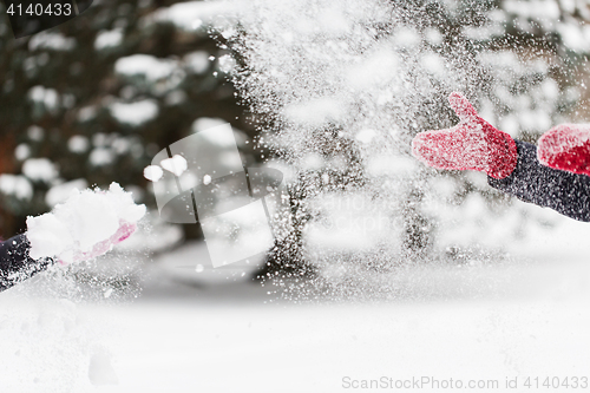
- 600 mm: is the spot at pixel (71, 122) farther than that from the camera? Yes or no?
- yes
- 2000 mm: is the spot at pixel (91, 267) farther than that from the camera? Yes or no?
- no
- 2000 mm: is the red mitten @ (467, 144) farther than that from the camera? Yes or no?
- no
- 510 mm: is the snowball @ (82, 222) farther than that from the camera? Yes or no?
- yes
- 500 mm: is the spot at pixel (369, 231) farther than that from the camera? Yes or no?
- yes
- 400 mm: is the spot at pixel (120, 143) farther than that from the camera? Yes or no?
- yes
